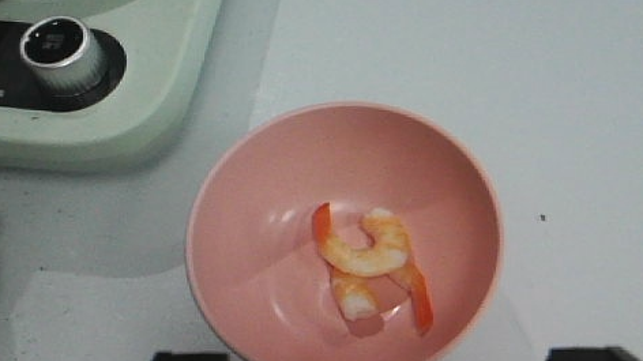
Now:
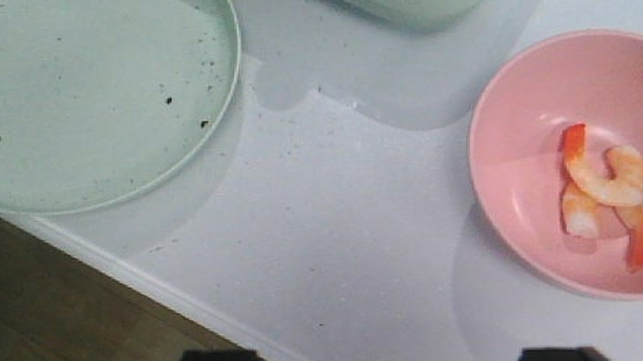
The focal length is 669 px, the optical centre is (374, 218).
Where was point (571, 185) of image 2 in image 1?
[334, 270]
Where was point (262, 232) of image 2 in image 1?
out of view
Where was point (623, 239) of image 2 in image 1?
[405, 302]
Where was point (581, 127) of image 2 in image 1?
[325, 207]
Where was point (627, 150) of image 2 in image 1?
[376, 213]
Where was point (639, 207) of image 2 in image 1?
[408, 264]
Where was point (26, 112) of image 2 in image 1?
out of view
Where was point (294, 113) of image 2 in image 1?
[21, 305]
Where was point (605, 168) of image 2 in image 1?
[365, 237]
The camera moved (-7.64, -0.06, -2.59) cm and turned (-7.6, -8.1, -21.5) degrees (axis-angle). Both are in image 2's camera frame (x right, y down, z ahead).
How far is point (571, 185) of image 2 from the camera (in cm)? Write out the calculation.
Match in image 1: (334, 270)
Lens distortion: small
Corrected for the turn = (334, 270) rotated by (7.6, 8.1, 21.5) degrees = (427, 182)
Parallax in x = 427 - 571 = -144 px
Pixels from centre = 427 - 374 = 53 px
Depth = (focal length · move right - pixels from centre · move ahead) / parallax = (669 · (-7.64) - 53 · (-2.59)) / (-144) = (-5111.16 - (-137.27)) / (-144) = -4973.89 / (-144) = 34.5 cm
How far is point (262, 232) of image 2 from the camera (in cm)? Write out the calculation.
Match in image 1: out of view, so can't triangulate
Depth by eye ≈ 35.5 cm
